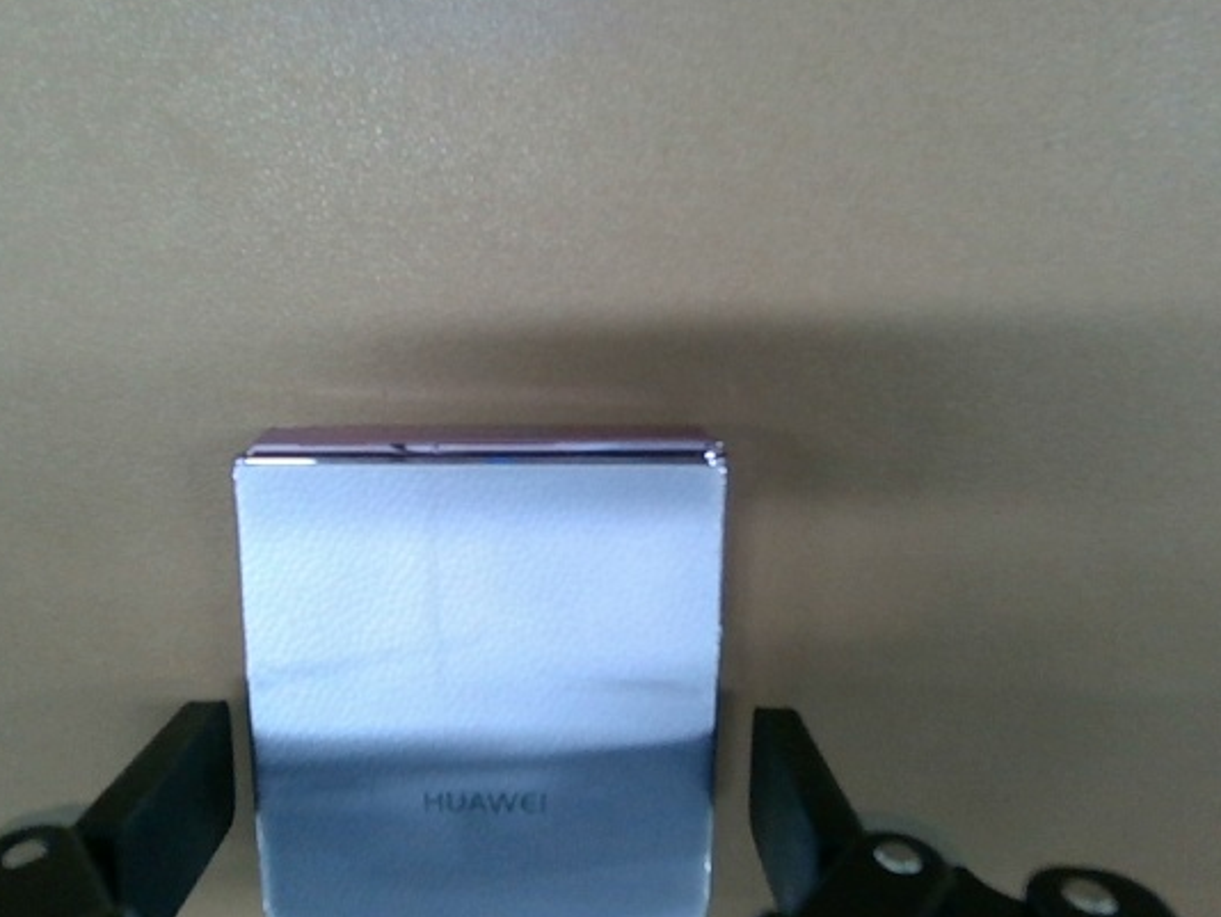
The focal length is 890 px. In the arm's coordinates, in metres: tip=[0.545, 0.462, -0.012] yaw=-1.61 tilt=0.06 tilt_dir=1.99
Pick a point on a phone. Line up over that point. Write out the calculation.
Phone: at (481, 680)
Going straight down, the gripper lands at: (500, 730)
Gap right in the picture ~ 0.001 m
Gap up in the picture ~ 0.024 m
Picture right, in the arm's axes = (cos(yaw), sin(yaw)) = (cos(-1.61), sin(-1.61)) = (-0.039, -0.999)
Picture up, in the arm's axes = (-sin(yaw), cos(yaw)) = (0.999, -0.039)
Move = gap right * picture right + gap up * picture up = 0.001 * (-0.039, -0.999) + 0.024 * (0.999, -0.039) = (0.024, -0.002) m
Goal = tip + move = (0.545, 0.462) + (0.024, -0.002) = (0.569, 0.460) m
Distance to move = sqrt(0.024**2 + (-0.002)**2) = 0.024 m
Lined up before moving (within 0.02 m)? 0.024 >= 0.02, so no
